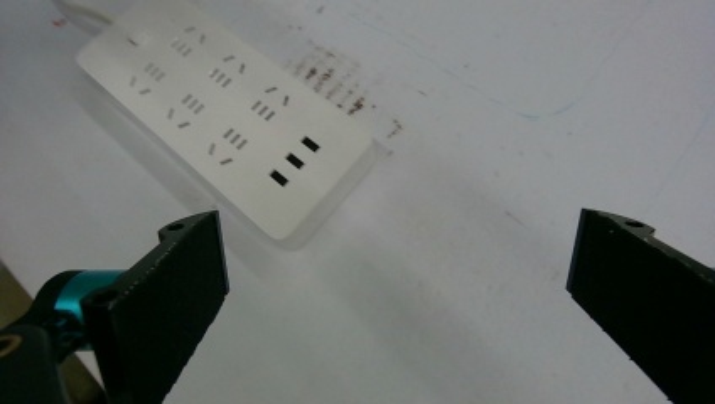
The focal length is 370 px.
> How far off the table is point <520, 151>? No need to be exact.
0 cm
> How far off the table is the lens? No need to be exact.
22 cm
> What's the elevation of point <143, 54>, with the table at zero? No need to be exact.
3 cm
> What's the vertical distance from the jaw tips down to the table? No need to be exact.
12 cm
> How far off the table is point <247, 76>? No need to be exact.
3 cm
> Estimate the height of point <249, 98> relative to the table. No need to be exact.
3 cm
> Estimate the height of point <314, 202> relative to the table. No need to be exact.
3 cm
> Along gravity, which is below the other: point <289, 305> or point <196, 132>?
point <289, 305>
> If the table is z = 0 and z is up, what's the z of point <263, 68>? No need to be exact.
3 cm
